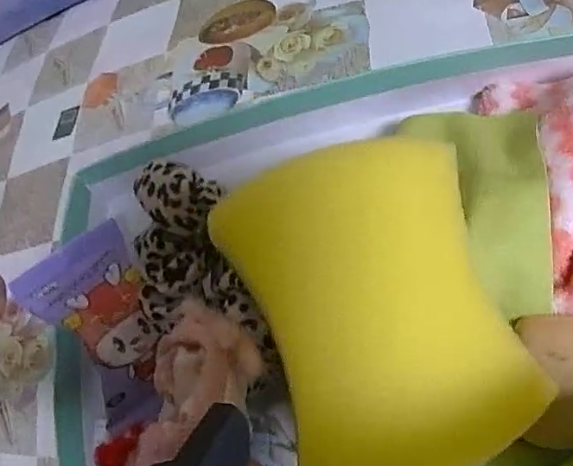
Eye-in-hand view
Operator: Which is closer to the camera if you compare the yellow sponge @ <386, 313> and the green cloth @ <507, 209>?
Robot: That's the yellow sponge.
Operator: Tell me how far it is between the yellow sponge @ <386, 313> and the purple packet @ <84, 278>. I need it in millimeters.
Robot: About 147 mm apart.
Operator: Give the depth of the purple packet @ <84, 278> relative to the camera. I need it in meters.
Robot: 0.224 m from the camera.
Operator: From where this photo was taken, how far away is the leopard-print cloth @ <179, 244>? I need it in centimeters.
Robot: 19.2 cm, roughly.
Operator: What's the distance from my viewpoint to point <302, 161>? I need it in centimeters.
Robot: The depth is 15.0 cm.
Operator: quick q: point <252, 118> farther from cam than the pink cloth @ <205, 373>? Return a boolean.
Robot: true
